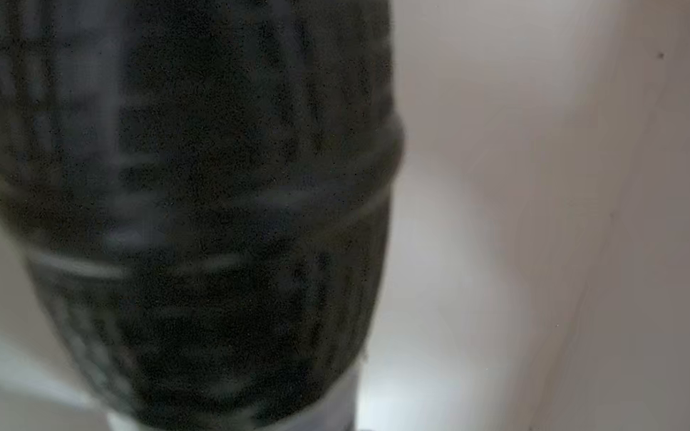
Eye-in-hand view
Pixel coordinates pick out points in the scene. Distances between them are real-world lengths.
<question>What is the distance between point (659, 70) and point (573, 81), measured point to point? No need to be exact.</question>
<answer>2 centimetres</answer>
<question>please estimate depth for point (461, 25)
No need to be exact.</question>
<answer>10 centimetres</answer>
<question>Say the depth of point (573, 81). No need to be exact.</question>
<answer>11 centimetres</answer>
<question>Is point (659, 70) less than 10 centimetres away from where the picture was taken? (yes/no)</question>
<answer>no</answer>
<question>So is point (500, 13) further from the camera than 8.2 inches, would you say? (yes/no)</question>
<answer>no</answer>
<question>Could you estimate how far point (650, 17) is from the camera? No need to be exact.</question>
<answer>11 centimetres</answer>
